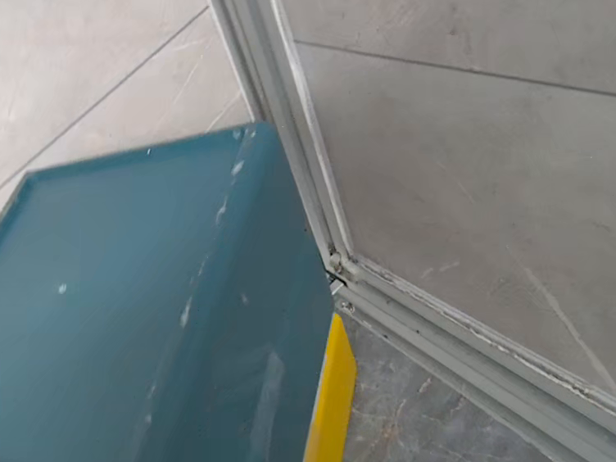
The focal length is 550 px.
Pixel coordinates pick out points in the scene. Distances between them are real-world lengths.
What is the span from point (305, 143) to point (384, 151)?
69mm

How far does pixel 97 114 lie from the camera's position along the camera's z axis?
389 millimetres

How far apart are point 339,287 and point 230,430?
312 millimetres

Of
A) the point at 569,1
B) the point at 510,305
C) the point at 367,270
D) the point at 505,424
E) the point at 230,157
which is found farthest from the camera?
the point at 367,270

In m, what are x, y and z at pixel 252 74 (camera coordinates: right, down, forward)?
(-0.047, -0.109, 0.445)

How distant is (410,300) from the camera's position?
0.53 m

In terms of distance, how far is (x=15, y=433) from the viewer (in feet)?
0.67

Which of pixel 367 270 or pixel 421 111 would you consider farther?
pixel 367 270

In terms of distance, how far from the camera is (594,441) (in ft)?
1.33

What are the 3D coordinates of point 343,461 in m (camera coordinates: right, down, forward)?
(0.025, 0.159, 0.403)

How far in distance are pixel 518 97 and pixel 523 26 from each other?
0.04m

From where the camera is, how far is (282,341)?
0.969 ft

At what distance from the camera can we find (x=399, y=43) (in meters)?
0.40

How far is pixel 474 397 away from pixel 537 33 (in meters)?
0.22

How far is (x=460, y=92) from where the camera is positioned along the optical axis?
39.4 centimetres

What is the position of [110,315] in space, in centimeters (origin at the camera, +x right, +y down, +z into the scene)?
(-9.1, 3.6, 24.0)

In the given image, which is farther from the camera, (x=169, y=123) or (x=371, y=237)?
(x=371, y=237)

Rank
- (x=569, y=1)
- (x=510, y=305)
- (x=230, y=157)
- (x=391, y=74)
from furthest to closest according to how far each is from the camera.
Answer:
(x=510, y=305) → (x=391, y=74) → (x=569, y=1) → (x=230, y=157)

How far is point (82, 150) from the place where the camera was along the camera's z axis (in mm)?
388

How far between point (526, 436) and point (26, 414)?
0.32 m

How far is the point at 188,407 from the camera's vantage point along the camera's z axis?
207 millimetres

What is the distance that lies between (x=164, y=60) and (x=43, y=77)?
9.0 cm
